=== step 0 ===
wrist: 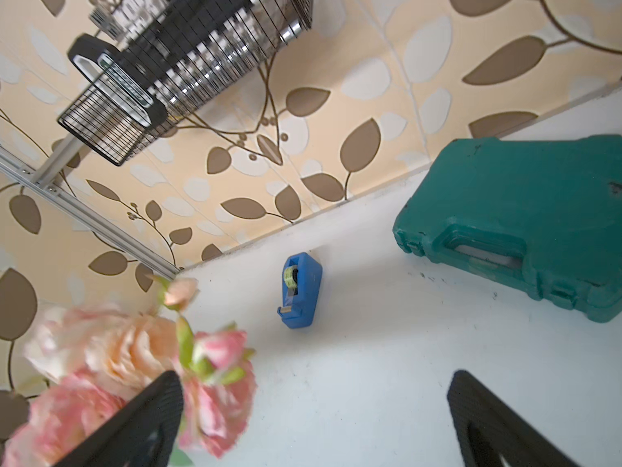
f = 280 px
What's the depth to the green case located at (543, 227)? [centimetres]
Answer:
28.3
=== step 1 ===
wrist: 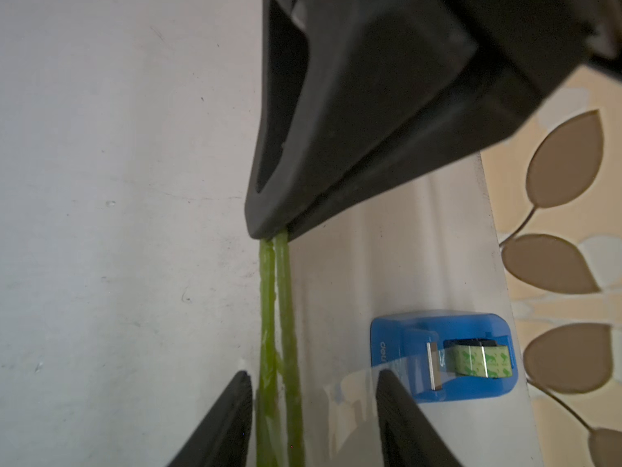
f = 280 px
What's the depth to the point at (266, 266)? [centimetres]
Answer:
11.3
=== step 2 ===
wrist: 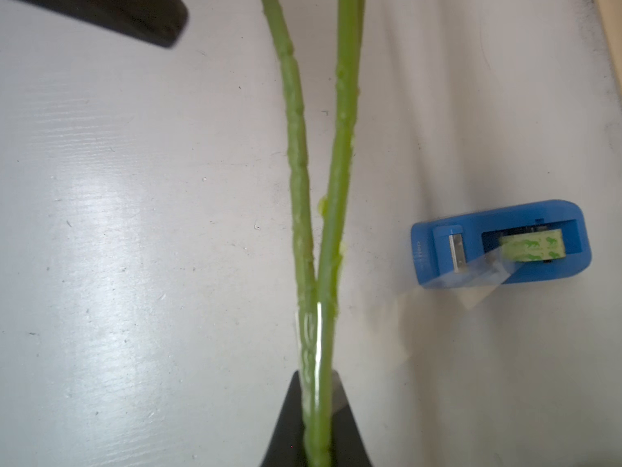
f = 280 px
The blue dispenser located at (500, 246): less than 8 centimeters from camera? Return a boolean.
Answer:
false
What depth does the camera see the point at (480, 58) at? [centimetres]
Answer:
26.1
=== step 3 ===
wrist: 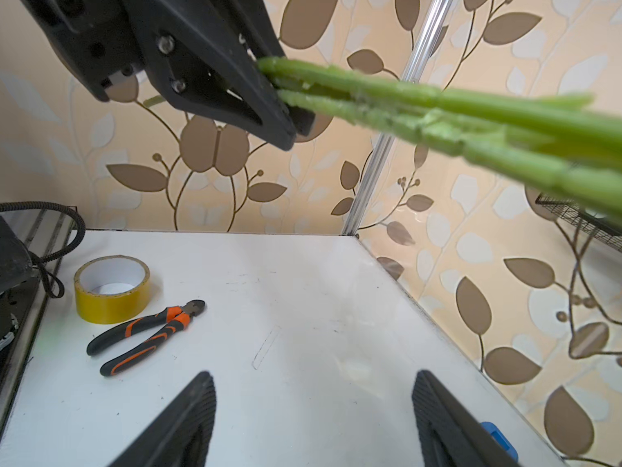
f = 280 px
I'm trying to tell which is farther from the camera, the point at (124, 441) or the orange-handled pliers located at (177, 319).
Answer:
orange-handled pliers located at (177, 319)
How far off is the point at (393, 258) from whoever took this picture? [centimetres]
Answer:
81.2
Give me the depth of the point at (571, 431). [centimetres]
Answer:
46.7
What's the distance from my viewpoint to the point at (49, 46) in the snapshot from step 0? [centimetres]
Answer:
50.4
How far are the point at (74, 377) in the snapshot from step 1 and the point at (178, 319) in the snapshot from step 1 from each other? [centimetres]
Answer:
4.1
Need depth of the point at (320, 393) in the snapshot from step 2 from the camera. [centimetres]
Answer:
7.1
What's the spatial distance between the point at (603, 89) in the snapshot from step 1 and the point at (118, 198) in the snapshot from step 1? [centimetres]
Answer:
49.5
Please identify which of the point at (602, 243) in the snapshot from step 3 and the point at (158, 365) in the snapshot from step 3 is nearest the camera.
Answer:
point at (158, 365) in the snapshot from step 3
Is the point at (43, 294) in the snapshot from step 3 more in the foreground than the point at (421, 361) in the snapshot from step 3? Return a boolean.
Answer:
true
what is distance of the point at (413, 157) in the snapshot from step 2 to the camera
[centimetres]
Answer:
23.9
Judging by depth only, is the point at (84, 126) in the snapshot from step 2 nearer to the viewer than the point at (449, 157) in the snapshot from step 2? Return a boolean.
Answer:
true
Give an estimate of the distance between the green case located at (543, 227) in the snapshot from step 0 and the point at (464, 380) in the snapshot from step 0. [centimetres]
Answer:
27.8
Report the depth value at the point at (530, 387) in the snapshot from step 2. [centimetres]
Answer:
23.5
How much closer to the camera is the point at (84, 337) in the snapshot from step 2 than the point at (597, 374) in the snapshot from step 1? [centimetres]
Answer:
10.9
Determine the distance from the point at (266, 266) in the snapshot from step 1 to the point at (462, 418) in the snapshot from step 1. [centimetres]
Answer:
24.8
